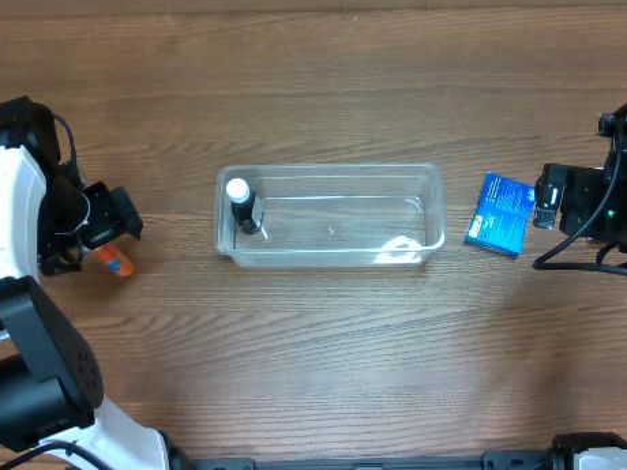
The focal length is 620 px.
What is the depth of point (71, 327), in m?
0.494
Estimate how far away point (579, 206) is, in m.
0.614
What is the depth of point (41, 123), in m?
0.691
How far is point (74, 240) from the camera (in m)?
0.735
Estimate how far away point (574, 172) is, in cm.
61.3
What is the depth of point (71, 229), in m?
0.714
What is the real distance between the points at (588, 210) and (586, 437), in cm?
27.3
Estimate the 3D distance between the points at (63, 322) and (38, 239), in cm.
30.5
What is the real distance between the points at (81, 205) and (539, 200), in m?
0.503
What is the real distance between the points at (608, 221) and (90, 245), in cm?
57.5
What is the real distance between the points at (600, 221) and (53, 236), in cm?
60.8
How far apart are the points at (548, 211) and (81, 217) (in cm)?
51.5
